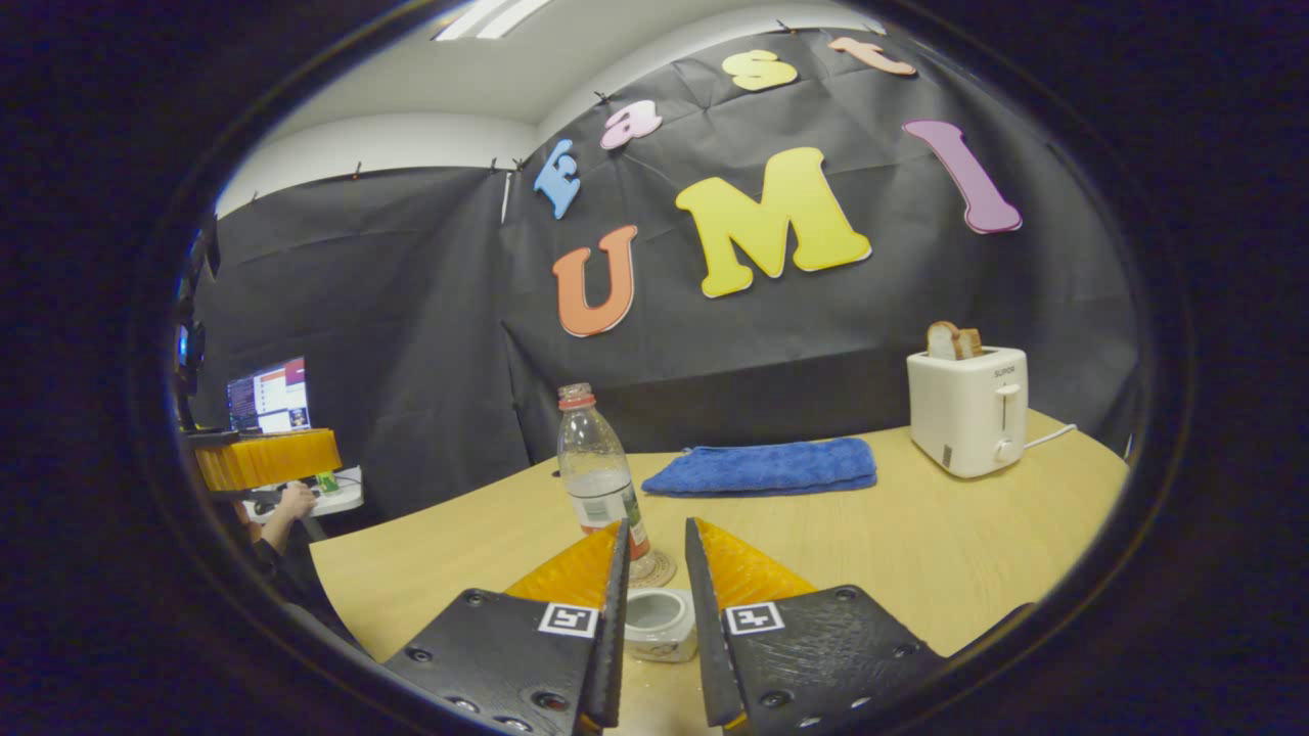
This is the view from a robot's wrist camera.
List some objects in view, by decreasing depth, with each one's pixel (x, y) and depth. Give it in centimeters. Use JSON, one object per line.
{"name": "blue letter", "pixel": [552, 180], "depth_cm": 95.7}
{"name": "orange letter", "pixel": [579, 319], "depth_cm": 88.4}
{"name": "yellow letter", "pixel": [797, 194], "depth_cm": 52.4}
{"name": "blue towel", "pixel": [791, 468], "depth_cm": 44.4}
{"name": "clear plastic bottle", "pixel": [594, 469], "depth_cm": 25.9}

